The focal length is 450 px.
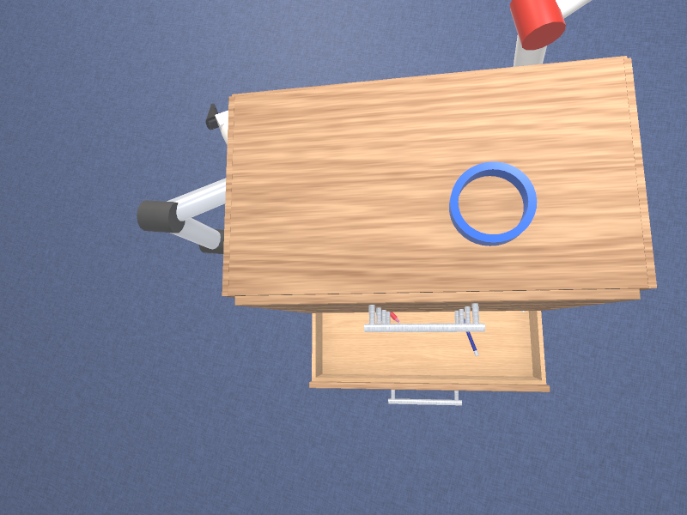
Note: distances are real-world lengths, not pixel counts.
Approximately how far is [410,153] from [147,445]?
3.165 ft

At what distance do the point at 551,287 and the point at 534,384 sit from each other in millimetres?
458

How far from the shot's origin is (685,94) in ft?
3.252

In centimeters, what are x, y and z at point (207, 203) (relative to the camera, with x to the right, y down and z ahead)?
(-23.9, -9.4, 78.3)

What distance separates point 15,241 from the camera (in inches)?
48.44

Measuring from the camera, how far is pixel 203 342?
1096mm

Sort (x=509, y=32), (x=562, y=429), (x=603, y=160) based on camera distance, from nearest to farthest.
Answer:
(x=603, y=160), (x=562, y=429), (x=509, y=32)

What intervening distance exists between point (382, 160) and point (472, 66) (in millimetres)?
680

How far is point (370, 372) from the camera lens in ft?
3.302

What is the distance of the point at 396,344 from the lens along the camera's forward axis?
1006 millimetres

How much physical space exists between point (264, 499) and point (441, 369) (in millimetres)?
500

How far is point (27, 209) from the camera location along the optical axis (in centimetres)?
124.0

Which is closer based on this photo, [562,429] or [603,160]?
[603,160]

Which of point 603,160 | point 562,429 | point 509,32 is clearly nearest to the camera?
point 603,160

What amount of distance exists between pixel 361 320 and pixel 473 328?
1.601ft

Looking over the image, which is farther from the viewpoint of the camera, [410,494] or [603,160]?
[410,494]

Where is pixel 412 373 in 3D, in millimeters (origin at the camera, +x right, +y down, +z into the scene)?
(153, 258, 991)

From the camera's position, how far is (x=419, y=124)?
55.8cm

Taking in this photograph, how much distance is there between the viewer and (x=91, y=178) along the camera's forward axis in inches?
48.01

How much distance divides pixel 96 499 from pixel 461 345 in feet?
3.113

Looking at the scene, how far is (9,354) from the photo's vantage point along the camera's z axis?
1182 millimetres

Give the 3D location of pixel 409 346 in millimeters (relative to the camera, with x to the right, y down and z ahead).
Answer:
(147, 199, 1001)

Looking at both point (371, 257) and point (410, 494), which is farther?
point (410, 494)
